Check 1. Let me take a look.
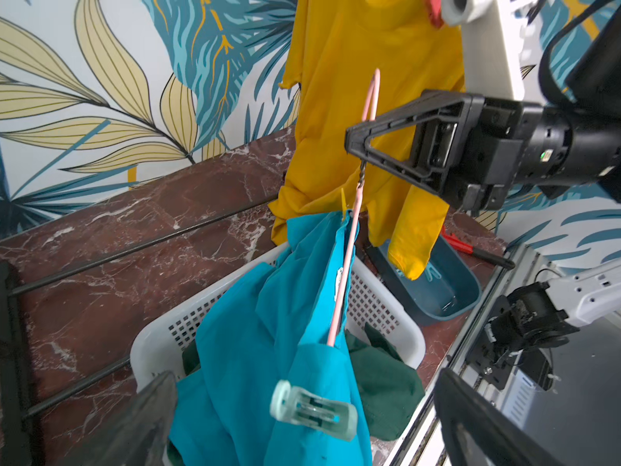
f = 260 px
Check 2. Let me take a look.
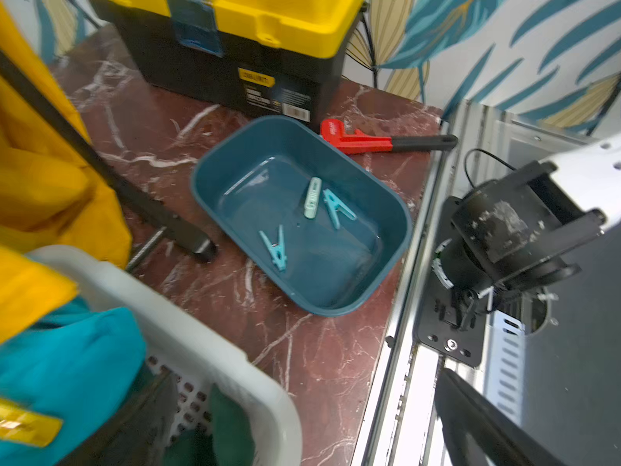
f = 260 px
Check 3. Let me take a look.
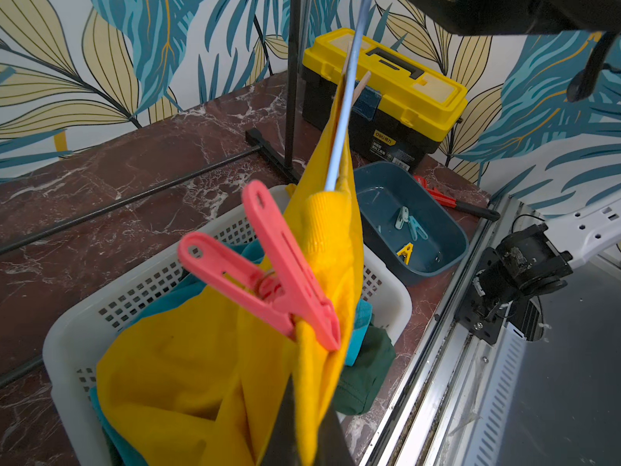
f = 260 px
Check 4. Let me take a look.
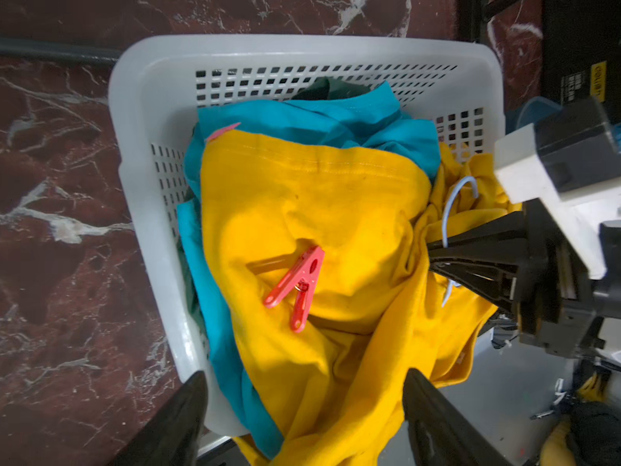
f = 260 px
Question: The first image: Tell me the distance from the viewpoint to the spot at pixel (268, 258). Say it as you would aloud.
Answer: Forty-three centimetres.

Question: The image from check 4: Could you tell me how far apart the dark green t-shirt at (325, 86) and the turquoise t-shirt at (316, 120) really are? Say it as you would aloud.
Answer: Three centimetres.

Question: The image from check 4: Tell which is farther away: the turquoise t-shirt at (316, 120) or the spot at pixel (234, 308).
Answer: The turquoise t-shirt at (316, 120).

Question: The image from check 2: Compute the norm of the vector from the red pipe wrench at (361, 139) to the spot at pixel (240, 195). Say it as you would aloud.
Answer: Twenty centimetres.

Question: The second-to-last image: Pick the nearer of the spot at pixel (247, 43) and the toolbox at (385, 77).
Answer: The toolbox at (385, 77).

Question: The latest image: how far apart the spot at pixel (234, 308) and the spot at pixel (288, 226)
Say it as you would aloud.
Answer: Six centimetres.

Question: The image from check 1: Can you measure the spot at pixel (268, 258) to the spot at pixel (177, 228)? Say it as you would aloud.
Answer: Twenty-six centimetres.

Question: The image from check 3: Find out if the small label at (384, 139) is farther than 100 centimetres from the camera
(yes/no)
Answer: No.

